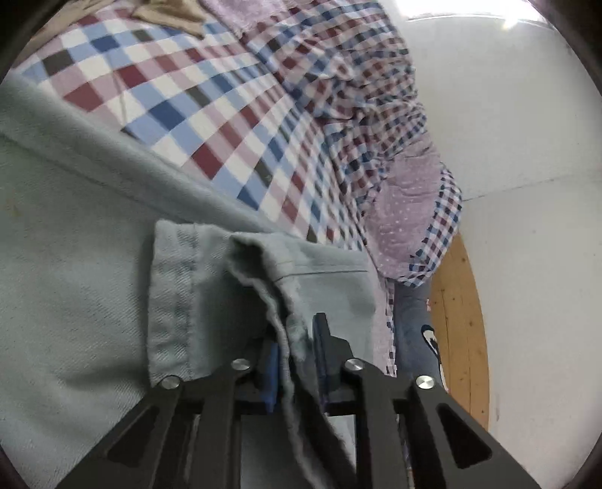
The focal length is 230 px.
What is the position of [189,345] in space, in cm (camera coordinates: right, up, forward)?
(-4.8, -3.8, 9.2)

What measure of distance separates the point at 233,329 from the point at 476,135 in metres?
1.450

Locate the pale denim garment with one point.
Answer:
(75, 263)

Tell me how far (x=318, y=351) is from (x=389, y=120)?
0.726m

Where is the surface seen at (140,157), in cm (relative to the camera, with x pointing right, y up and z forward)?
(-6.7, 4.5, 7.5)

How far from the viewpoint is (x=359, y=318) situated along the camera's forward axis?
10.02 inches

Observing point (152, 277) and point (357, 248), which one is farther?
point (357, 248)

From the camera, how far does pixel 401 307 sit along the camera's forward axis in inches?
31.15

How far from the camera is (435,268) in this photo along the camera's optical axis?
69.1cm

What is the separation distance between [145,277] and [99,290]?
23 mm

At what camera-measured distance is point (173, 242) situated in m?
0.089

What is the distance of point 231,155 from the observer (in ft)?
0.581

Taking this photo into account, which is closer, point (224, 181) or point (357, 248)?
point (224, 181)

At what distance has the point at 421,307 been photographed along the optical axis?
0.801 metres

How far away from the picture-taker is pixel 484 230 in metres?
1.033

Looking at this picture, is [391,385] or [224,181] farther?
[224,181]

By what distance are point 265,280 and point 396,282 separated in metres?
0.852

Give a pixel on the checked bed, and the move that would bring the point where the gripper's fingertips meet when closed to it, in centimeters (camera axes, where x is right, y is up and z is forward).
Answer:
(210, 124), offset (-7.2, 15.0, 2.9)

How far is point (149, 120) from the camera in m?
0.109
